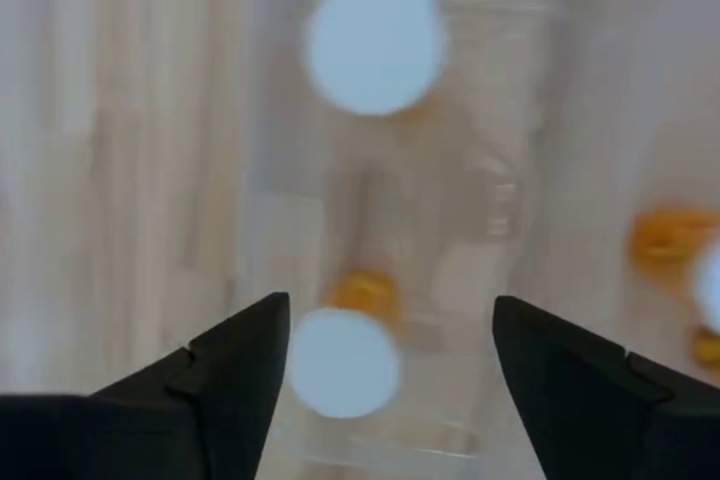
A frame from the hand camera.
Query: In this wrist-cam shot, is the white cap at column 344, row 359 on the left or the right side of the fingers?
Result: left
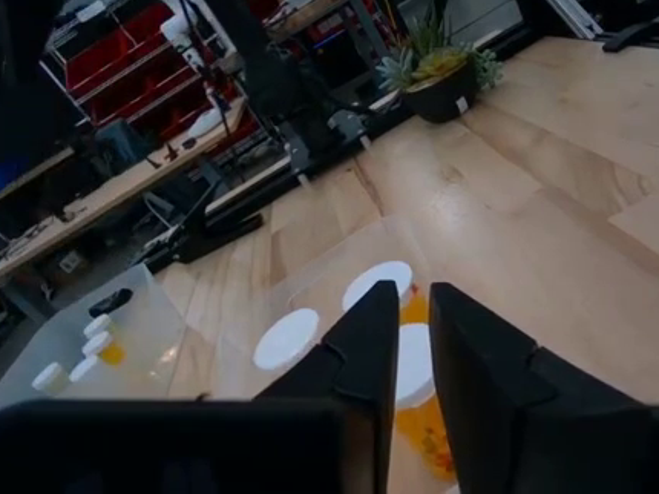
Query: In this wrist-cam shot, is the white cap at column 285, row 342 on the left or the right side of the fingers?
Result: left
